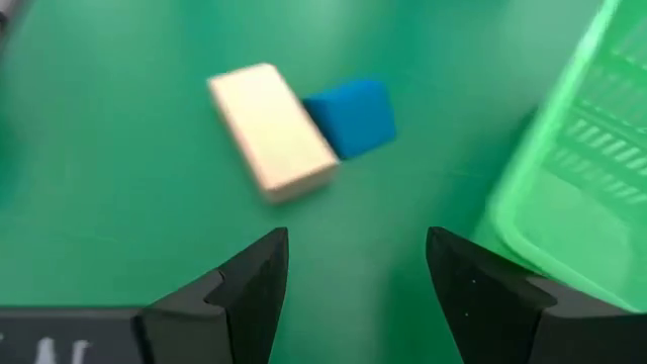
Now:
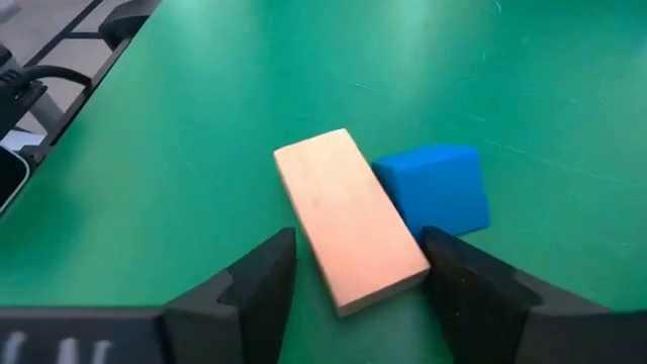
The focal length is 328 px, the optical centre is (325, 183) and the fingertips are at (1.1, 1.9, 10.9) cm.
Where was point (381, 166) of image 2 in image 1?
[310, 100]
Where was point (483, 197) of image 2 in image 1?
[391, 118]
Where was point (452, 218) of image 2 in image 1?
[367, 136]
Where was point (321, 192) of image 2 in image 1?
[254, 107]
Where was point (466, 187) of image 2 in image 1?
[377, 110]
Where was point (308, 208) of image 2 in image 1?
[243, 119]
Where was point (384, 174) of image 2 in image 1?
[312, 106]
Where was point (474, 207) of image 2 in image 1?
[384, 126]
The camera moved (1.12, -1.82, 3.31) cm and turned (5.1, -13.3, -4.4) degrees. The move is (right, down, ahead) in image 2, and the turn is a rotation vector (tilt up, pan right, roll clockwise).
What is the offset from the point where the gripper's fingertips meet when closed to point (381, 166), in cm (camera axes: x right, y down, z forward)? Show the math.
Same point in image 1: (310, 100)
Lens distortion: small
Corrected for the turn = (310, 100) rotated by (-5.1, 13.3, 4.4) degrees = (392, 131)
Disparity in y = 131 - 166 = -35 px
Pixels from centre = 131 - 183 = -52 px
Depth = (focal length * move down - pixels from centre * move ahead) / disparity = (328 * (-1.82) - (-52) * 3.31) / (-35) = (-596.96 - (-172.12)) / (-35) = -424.84 / (-35) = 12.1 cm
Right of the camera = (x - centre x) * depth / focal length = (381 - 325) * 12.1 / 328 = 2.1 cm
Down from the camera = (y - centre y) * depth / focal length = (166 - 183) * 12.1 / 328 = -0.6 cm
Offset = (right, down, depth) - fingertips = (2.1, -0.6, 12.1) - (1.1, 1.9, 10.9) = (1.0, -2.5, 1.2) cm
Between the fingers? no
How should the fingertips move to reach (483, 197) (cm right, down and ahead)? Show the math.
Same point in image 1: (391, 118)
Lens distortion: small
Corrected for the turn = (391, 118) rotated by (-5.1, 13.3, 4.4) degrees = (478, 153)
Disparity in y = 153 - 197 = -44 px
Pixels from centre = 153 - 183 = -30 px
Depth = (focal length * move down - pixels from centre * move ahead) / disparity = (328 * (-1.82) - (-30) * 3.31) / (-44) = (-596.96 - (-99.3)) / (-44) = -497.66 / (-44) = 11.3 cm
Right of the camera = (x - centre x) * depth / focal length = (483 - 325) * 11.3 / 328 = 5.4 cm
Down from the camera = (y - centre y) * depth / focal length = (197 - 183) * 11.3 / 328 = 0.5 cm
Offset = (right, down, depth) - fingertips = (5.4, 0.5, 11.3) - (1.1, 1.9, 10.9) = (4.3, -1.4, 0.4) cm
Between the fingers? maybe
